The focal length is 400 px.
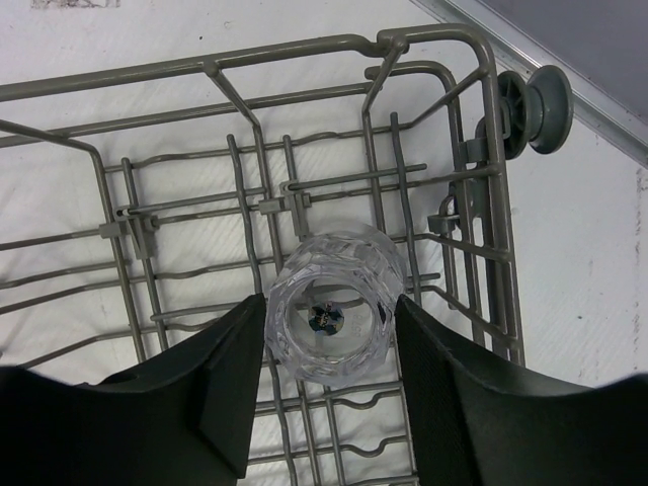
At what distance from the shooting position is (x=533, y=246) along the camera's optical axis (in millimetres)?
225

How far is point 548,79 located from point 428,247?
0.356 ft

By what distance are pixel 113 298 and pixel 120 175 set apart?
67mm

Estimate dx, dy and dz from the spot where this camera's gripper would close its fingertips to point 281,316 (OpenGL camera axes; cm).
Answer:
(-1.7, -0.7, 0.2)

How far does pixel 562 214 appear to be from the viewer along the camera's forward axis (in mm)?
224

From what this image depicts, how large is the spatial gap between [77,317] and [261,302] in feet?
0.458

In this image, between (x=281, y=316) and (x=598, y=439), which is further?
(x=281, y=316)

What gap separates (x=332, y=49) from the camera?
11.9 cm

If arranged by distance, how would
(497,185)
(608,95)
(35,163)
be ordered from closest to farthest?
(497,185) → (35,163) → (608,95)

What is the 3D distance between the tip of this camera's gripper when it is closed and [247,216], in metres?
0.083

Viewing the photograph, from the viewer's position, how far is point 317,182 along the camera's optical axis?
0.209m

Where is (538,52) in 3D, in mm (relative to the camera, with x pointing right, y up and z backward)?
(120, 115, -230)

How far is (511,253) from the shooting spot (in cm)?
12.9

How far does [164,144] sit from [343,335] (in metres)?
0.139

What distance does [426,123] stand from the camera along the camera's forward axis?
0.212m

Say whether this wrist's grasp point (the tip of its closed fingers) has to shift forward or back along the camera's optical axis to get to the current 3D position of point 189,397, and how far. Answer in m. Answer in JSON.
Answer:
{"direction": "back", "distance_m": 0.078}

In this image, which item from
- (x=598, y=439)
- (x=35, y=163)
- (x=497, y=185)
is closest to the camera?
(x=598, y=439)

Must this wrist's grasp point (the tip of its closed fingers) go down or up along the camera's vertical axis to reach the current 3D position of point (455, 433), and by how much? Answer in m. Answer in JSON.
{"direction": "down", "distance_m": 0.018}

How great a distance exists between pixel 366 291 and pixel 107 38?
0.612 ft

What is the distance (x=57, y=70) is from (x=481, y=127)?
0.690 feet

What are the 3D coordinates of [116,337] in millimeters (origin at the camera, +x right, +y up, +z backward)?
(-120, -49, -220)

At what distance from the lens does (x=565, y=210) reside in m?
0.224

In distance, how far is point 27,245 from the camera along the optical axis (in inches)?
8.31

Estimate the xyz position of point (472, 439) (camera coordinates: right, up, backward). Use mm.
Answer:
(24, -33, -68)

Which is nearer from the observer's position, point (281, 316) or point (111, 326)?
point (281, 316)

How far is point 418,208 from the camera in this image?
0.217 m

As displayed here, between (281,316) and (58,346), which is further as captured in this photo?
(58,346)
